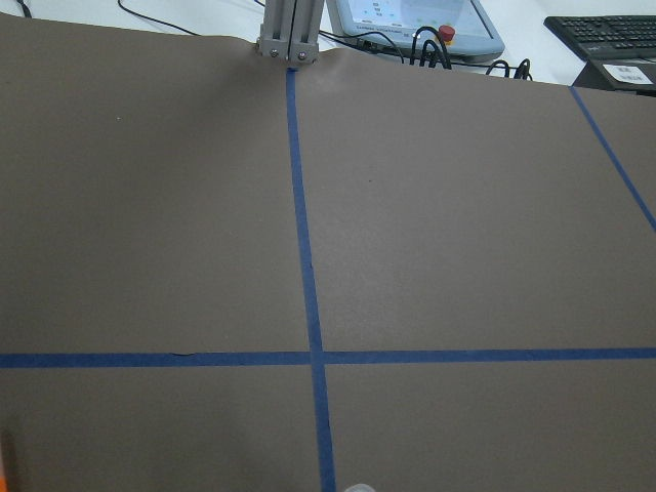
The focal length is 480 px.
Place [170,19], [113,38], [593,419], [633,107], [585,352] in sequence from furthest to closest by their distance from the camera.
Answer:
[170,19] > [633,107] > [113,38] > [585,352] > [593,419]

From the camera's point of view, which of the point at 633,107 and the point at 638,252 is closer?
the point at 638,252

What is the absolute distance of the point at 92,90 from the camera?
18.61 inches

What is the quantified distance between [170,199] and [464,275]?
0.269m

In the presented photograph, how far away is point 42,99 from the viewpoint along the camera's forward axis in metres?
0.452

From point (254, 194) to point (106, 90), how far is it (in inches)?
7.63

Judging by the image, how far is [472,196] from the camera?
493 millimetres

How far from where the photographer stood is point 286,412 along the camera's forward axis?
1.077 ft

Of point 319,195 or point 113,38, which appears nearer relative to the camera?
point 319,195

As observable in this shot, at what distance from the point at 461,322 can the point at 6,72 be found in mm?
492

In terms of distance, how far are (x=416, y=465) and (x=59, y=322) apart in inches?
10.51

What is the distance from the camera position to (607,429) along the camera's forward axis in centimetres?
36.9

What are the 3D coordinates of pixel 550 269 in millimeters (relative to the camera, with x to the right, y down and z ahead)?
(214, 20, 456)

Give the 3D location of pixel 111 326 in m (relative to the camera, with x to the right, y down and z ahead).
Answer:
(-0.155, 0.056, 0.339)

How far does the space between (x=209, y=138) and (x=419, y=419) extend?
31.9 centimetres

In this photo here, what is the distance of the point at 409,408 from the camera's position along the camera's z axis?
34.7 centimetres

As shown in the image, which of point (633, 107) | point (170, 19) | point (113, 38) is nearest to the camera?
point (113, 38)

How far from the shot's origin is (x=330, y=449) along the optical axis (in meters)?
0.320

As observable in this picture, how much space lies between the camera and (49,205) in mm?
387

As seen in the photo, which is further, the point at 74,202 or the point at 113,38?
the point at 113,38

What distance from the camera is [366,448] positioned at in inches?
12.79

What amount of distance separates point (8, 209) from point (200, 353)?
19.7 cm

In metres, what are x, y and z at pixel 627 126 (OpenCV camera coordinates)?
(0.400, -0.162, 0.632)
